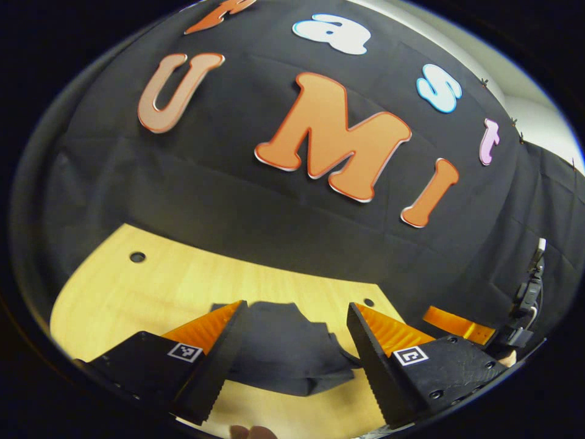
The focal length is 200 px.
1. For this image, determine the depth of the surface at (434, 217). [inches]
~25.7 inches.
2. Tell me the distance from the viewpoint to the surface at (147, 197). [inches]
~21.4 inches.
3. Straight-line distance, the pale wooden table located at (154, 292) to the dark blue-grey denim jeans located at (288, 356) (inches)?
~16.5 inches.
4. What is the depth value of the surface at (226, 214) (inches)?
~23.3 inches.
